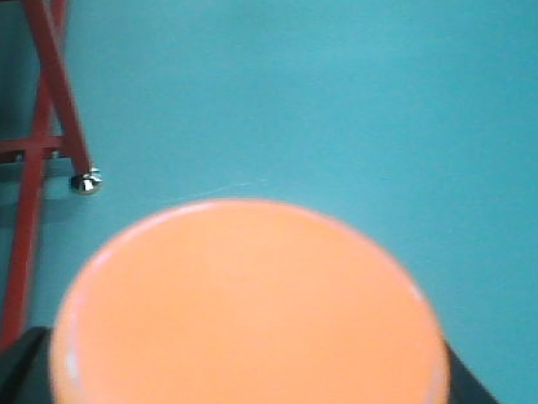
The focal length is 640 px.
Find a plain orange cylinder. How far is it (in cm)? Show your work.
Pixel: (250, 343)
Opposite edges: (49, 361), (448, 361)
Size in pixels = 448 - 49 = 399 px
Actual size ≈ 5.3 cm
Distance = focal length * actual size / size in pixels = 640 * 5.3 / 399 = 8.5 cm
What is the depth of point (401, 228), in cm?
138.0
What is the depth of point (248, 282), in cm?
9.2
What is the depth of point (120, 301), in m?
0.089
